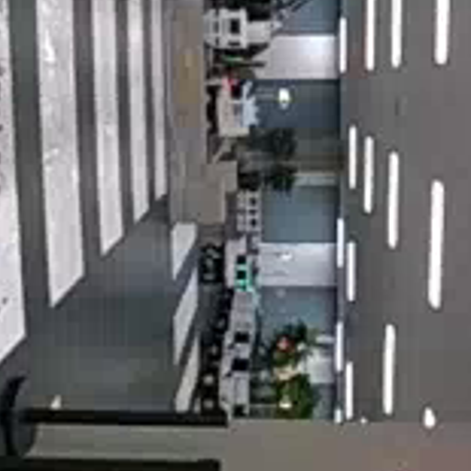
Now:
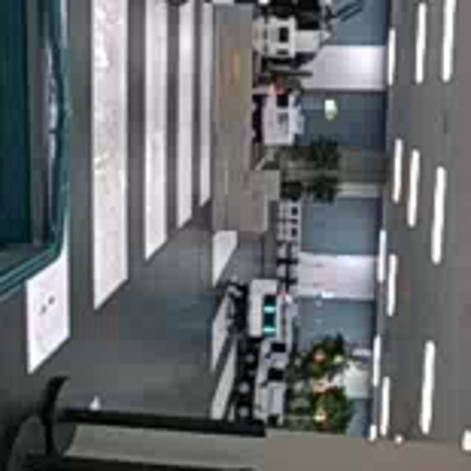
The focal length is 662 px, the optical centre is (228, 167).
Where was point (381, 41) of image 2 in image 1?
[332, 29]
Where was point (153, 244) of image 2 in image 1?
[109, 239]
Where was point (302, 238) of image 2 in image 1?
[262, 228]
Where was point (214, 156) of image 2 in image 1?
[169, 149]
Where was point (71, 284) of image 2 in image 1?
[25, 281]
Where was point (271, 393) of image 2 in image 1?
[236, 383]
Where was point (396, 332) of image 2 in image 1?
[357, 318]
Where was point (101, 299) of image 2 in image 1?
[58, 296]
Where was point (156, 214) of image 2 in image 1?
[111, 208]
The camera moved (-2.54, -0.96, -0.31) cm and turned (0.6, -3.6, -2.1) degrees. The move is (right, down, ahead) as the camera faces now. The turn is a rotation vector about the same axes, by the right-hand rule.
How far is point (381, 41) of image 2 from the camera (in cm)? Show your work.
In image 1: (332, 29)
Lens distortion: small
Without the rotation = (332, 29) rotated by (-0.6, 3.6, 2.1) degrees = (380, 39)
Disparity in y = 39 - 41 = -2 px, too small to triangulate
Depth ≈ 1324.8 cm
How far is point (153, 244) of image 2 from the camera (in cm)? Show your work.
In image 1: (109, 239)
Lens distortion: small
Without the rotation = (109, 239) rotated by (-0.6, 3.6, 2.1) degrees = (149, 242)
Disparity in x = 149 - 153 = -4 px, too small to triangulate
Depth ≈ 432.0 cm
